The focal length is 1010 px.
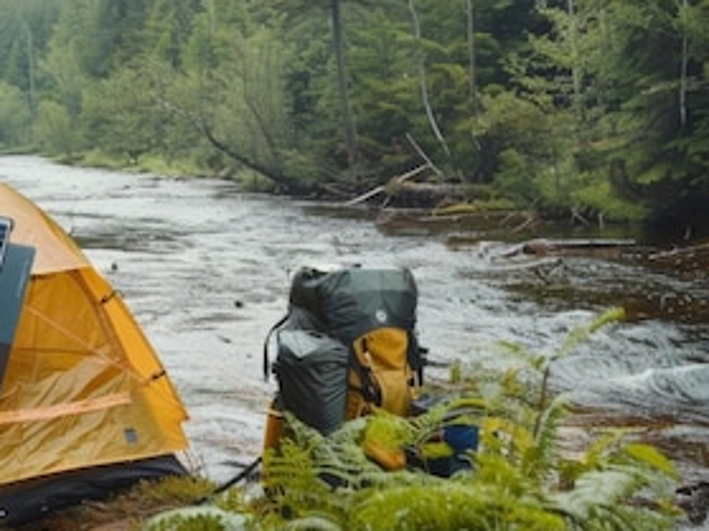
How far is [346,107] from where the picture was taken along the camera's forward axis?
35900mm

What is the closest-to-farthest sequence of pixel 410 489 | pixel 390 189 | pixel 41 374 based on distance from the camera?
1. pixel 410 489
2. pixel 41 374
3. pixel 390 189

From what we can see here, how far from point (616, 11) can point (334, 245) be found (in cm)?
804

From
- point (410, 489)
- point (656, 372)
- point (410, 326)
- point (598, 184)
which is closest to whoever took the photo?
point (410, 489)

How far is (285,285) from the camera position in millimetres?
17117

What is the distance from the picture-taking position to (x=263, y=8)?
41.5 meters

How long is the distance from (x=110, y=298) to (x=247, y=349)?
528 centimetres

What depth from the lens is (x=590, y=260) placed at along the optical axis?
19.5 m

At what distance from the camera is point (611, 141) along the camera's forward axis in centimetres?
2435

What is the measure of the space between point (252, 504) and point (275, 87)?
34118 millimetres

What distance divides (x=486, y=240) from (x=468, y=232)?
1691mm

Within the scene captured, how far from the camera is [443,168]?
33391mm

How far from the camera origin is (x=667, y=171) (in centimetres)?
2275

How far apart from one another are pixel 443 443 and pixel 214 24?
5638 cm

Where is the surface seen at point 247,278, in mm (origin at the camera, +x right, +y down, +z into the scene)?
(-1882, 218, 17647)

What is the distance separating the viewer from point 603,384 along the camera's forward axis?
11.2 metres

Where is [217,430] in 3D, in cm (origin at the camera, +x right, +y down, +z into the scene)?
(-122, 146, 897)

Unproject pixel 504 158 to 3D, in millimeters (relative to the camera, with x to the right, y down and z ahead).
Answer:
(4263, -3096, 29499)

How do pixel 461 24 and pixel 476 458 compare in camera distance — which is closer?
pixel 476 458

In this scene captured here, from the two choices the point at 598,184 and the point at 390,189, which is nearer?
the point at 598,184

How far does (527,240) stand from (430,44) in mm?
12206

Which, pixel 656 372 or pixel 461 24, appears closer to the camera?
pixel 656 372

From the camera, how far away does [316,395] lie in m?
5.26
